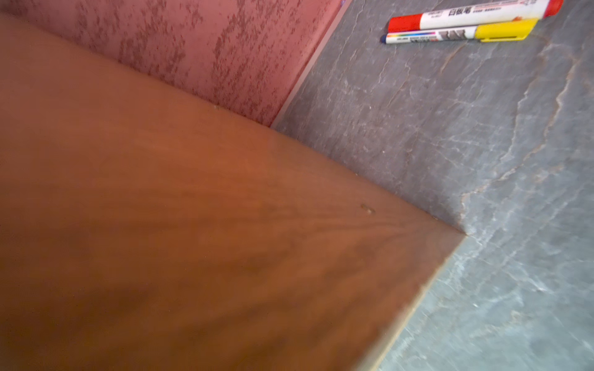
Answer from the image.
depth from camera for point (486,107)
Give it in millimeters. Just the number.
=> 201
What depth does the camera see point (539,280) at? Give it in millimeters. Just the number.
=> 168
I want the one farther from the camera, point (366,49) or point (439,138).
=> point (366,49)
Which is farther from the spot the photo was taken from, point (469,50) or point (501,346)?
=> point (469,50)
